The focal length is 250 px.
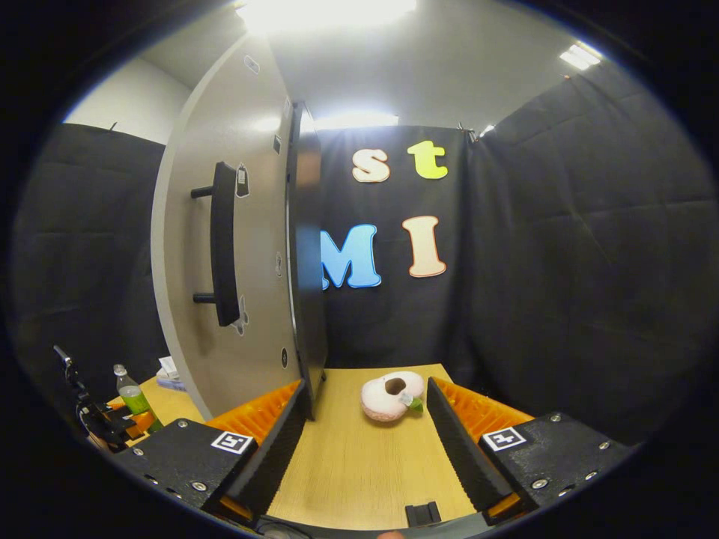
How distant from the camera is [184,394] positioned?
1.792 ft

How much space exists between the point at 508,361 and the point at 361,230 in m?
0.830

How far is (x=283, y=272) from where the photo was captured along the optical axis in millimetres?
418

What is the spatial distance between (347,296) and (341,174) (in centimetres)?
63.3

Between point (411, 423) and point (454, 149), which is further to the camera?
point (454, 149)

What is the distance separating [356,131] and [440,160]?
1.522 ft

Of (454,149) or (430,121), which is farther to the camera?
(430,121)

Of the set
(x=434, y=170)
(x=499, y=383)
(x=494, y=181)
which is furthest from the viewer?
(x=434, y=170)

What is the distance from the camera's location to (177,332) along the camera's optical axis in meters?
0.130

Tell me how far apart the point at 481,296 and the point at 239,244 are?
0.913 m

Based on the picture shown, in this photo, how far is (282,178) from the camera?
0.410 metres

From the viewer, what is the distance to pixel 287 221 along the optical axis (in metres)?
0.434

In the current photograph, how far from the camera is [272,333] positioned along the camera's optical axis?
33.7cm

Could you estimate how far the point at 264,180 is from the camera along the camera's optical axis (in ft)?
1.037

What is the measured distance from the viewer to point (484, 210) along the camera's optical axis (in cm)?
87.9

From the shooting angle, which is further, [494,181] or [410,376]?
[494,181]

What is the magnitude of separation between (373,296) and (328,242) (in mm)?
317

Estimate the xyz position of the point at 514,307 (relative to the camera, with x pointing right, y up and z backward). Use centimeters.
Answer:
(54.0, -14.8, -70.2)

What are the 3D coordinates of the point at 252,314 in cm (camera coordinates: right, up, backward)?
(-13.5, -6.3, -27.3)

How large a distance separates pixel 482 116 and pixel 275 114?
2768 mm

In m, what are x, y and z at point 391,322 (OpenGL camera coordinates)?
(0.132, -0.249, -0.964)

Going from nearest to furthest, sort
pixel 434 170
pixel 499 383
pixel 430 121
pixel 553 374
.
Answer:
pixel 553 374
pixel 499 383
pixel 434 170
pixel 430 121

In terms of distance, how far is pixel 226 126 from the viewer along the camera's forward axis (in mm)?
182
